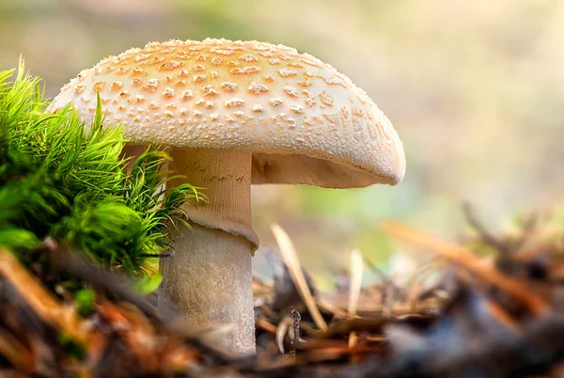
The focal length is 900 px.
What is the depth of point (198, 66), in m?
0.247
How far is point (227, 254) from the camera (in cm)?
27.9
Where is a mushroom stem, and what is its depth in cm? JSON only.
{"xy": [213, 246], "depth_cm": 27.7}
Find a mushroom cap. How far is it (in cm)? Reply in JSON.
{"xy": [244, 109], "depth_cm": 24.0}
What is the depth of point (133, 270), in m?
0.223
